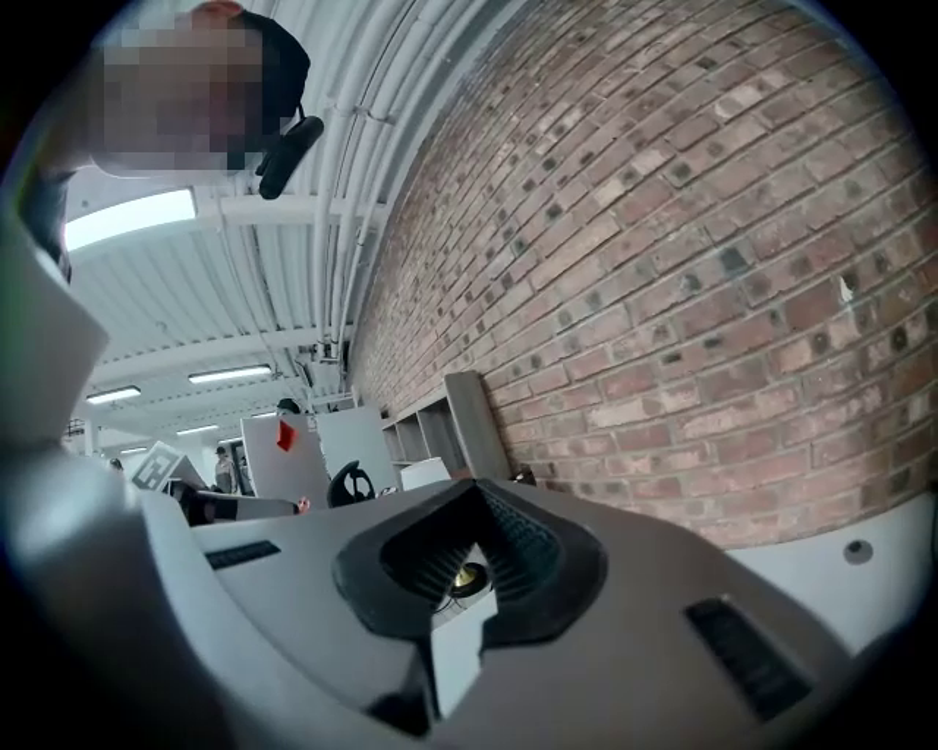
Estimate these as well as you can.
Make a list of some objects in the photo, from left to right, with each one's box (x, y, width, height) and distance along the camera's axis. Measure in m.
1. red paper: [277, 420, 19, 31]; 1.134 m
2. white partition panel: [315, 406, 82, 86]; 1.511 m
3. wooden shelf: [383, 372, 127, 107]; 0.892 m

